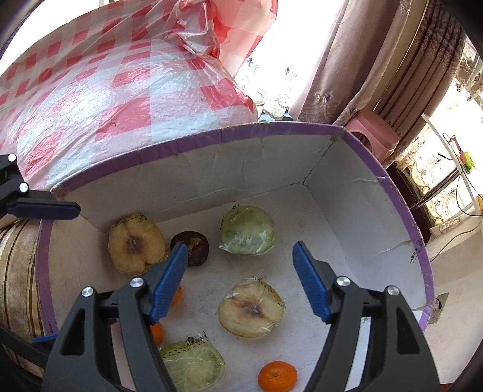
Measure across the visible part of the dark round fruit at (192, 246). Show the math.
True size ≈ 4.1 cm
Edge pixels: (178, 233), (206, 260)
Size in pixels = sqrt((206 - 178)^2 + (260 - 233)^2) = 39 px
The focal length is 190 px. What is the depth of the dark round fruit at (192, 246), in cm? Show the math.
Distance = focal length * true size / size in pixels = 190 * 4.1 / 39 = 20.0 cm
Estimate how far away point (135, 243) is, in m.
0.162
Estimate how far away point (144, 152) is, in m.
0.120
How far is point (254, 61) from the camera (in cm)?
75.5
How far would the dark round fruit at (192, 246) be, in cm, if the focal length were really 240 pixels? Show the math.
Distance = focal length * true size / size in pixels = 240 * 4.1 / 39 = 25.2 cm
